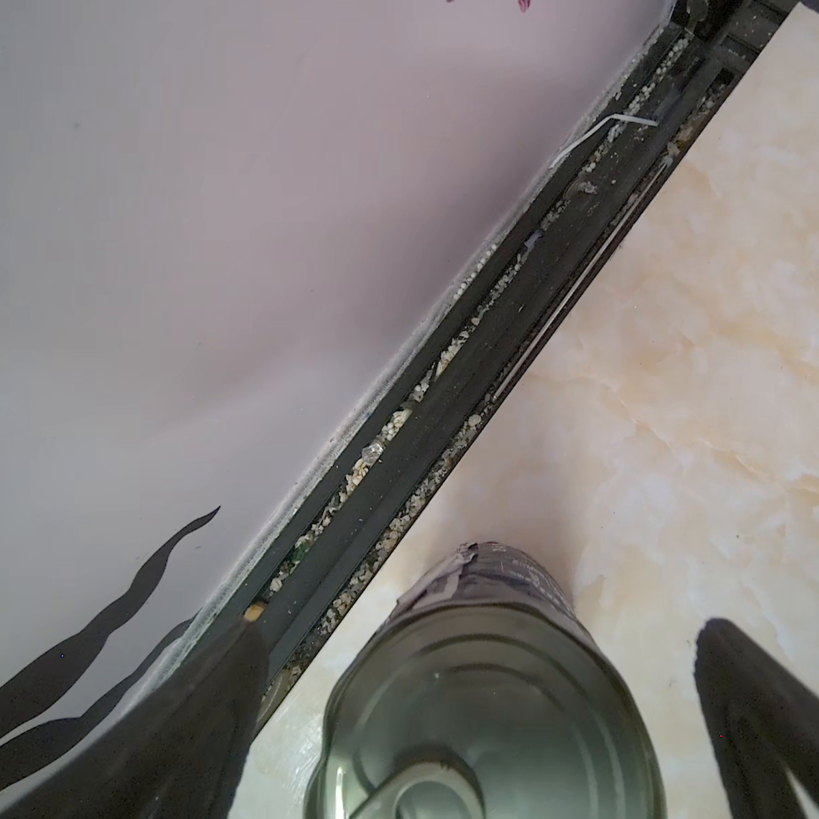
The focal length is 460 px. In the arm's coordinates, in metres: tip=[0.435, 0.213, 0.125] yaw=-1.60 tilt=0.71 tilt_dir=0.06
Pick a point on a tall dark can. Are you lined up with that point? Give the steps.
Tall dark can: pixel (493, 708)
Where the gripper would land if lowered vertically: (473, 645)
Offset right in the image ≈ 0.004 m
Offset up in the image ≈ -0.012 m
Image right, in the arm's axes = (cos(yaw), sin(yaw)) = (cos(-1.60), sin(-1.60)) = (-0.029, -1.000)
Image up, in the arm's axes = (-sin(yaw), cos(yaw)) = (1.000, -0.029)
Move = offset right × image right + offset up × image up = 0.004 × (-0.029, -1.000) + (-0.012) × (1.000, -0.029) = (-0.012, -0.004) m
New position = tip + move = (0.435, 0.213) + (-0.012, -0.004) = (0.423, 0.209) m
Distance to move = √((-0.012)² + (-0.004)²) = 0.013 m
Lined up (within 0.02 m)? 0.013 < 0.02, so yes
